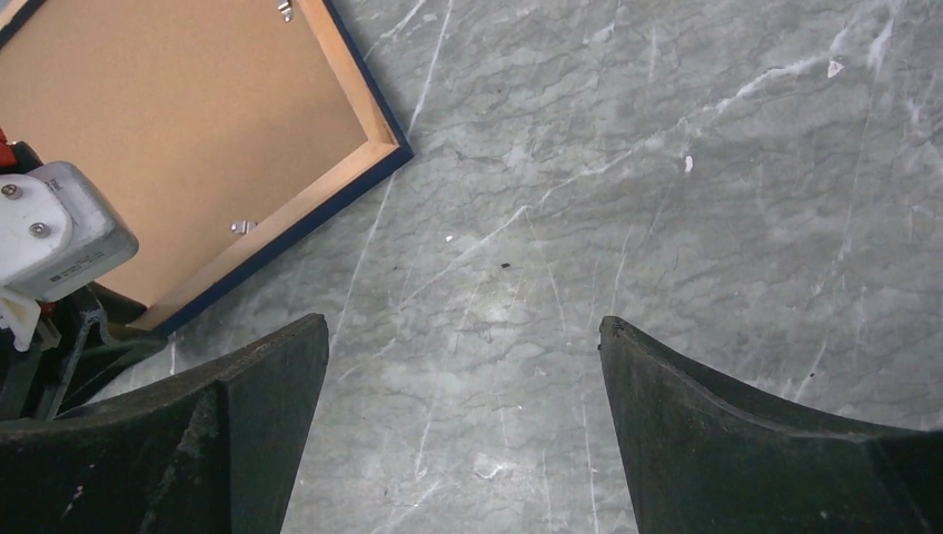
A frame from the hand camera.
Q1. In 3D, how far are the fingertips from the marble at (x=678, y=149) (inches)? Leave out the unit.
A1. 6.1

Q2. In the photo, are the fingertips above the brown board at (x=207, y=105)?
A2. nope

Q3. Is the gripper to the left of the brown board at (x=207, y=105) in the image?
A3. nope

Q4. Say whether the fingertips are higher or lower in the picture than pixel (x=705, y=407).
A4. higher

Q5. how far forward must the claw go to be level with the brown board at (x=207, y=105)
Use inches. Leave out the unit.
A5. 8.5

